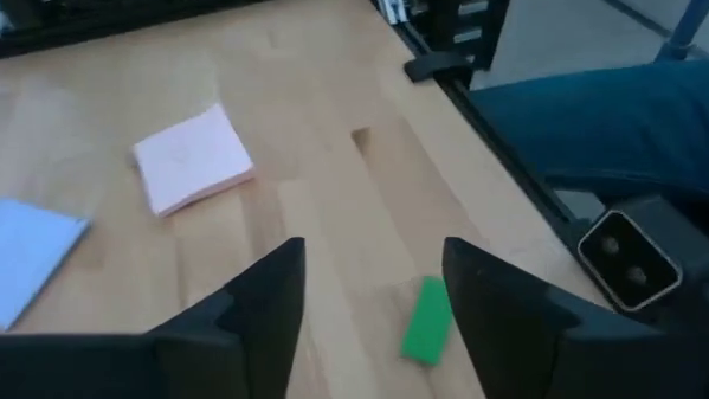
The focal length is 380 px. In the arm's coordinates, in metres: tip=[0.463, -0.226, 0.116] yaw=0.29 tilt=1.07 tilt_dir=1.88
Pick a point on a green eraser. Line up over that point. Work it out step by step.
Green eraser: pixel (426, 320)
Where the gripper would land: (372, 374)
Error right in the image ≈ 0.031 m
Error up in the image ≈ 0.025 m
Image right, in the arm's axes = (cos(yaw), sin(yaw)) = (cos(0.29), sin(0.29)) = (0.958, 0.286)
Image up, in the arm's axes = (-sin(yaw), cos(yaw)) = (-0.286, 0.958)
Move = error right × image right + error up × image up = 0.031 × (0.958, 0.286) + 0.025 × (-0.286, 0.958) = (0.023, 0.033) m
Goal = tip + move = (0.463, -0.226) + (0.023, 0.033) = (0.486, -0.193) m
Distance to move = √(0.023² + 0.033²) = 0.040 m
Lined up before moving (within 0.02 m)? 0.040 ≥ 0.02, so no
